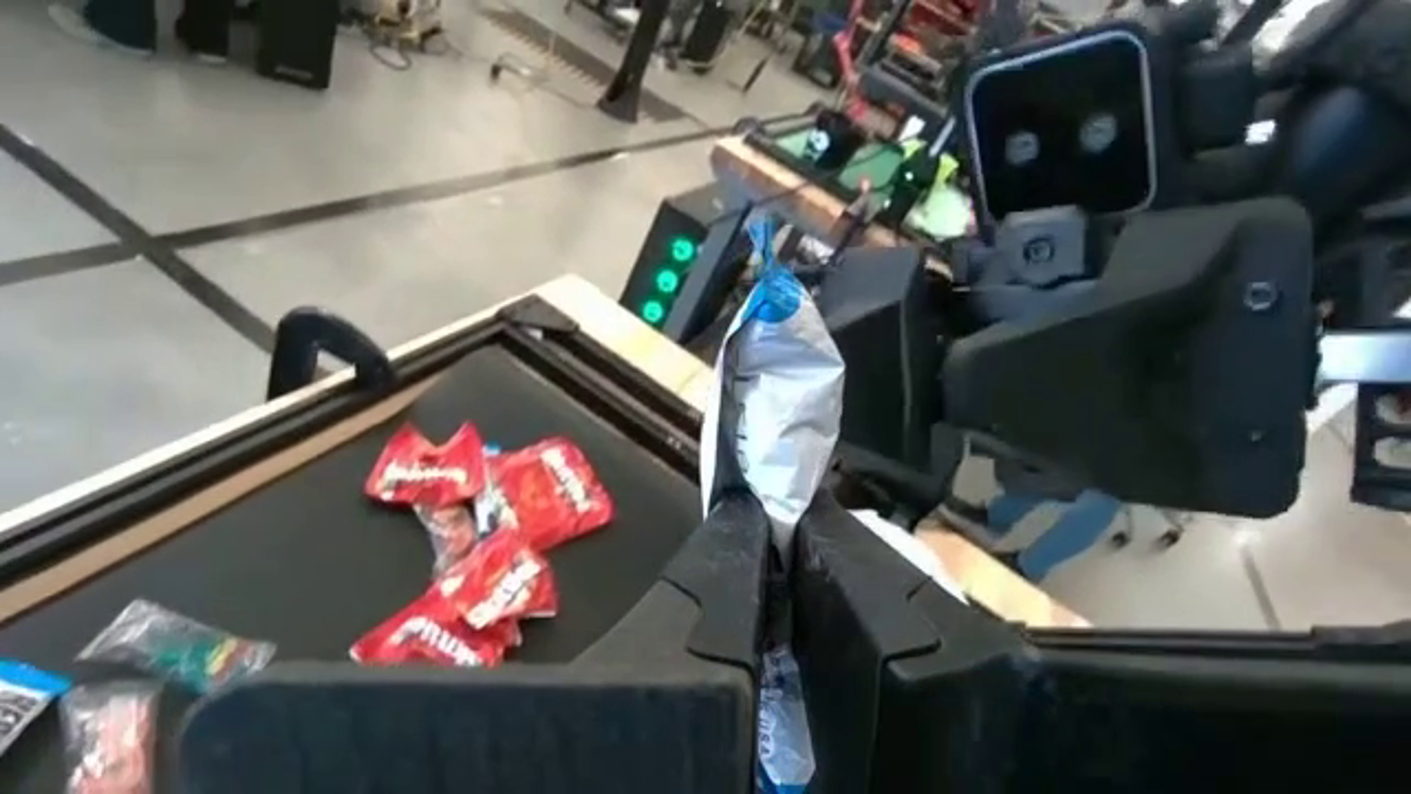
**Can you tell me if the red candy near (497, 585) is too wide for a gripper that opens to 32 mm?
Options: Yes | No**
Yes

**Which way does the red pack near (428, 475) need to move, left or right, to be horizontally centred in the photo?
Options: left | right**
right

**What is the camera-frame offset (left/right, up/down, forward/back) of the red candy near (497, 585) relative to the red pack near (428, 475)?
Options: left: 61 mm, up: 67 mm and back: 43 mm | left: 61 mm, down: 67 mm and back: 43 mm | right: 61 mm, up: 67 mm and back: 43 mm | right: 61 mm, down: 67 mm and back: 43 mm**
right: 61 mm, down: 67 mm and back: 43 mm

